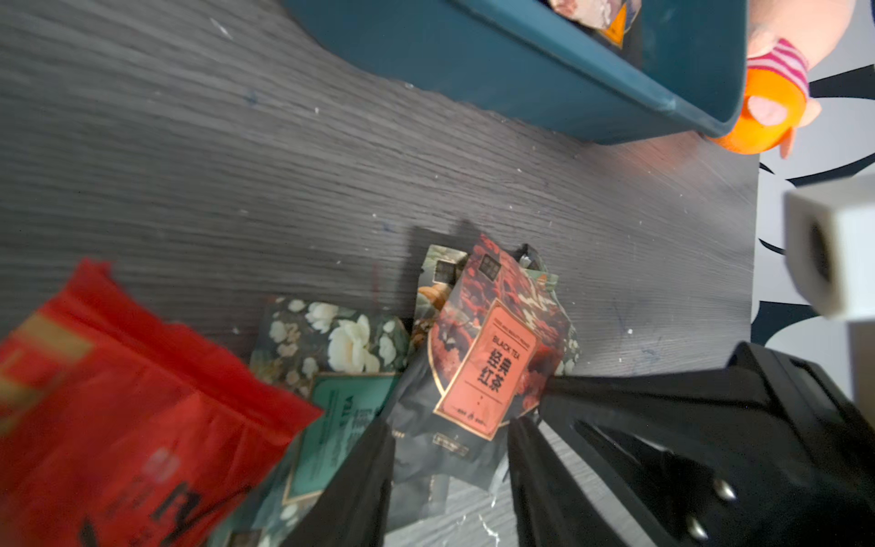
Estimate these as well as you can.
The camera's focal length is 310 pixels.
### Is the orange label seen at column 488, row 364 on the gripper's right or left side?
Right.

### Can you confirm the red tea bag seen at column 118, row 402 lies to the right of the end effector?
No.

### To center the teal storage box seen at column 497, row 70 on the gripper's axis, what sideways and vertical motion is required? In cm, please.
2 cm to the right; 10 cm up.

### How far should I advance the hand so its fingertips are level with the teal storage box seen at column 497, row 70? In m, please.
Around 0.05 m.

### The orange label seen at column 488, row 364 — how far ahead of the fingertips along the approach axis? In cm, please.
Around 3 cm.

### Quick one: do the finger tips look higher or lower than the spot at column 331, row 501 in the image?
Higher.

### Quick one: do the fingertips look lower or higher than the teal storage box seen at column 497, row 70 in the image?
Lower.

